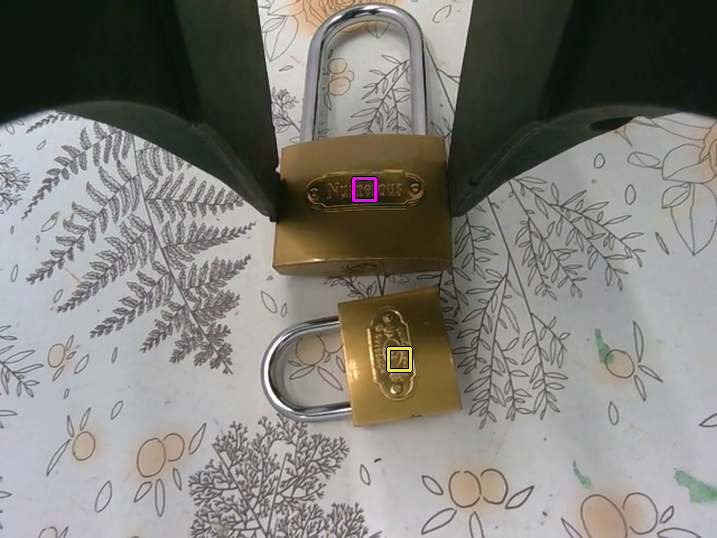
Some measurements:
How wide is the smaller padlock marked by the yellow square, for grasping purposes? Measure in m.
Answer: 0.036 metres
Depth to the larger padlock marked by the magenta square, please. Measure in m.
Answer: 0.137 metres
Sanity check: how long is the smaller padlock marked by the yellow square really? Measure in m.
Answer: 0.058 metres
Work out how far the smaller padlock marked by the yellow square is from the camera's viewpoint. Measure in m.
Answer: 0.125 metres
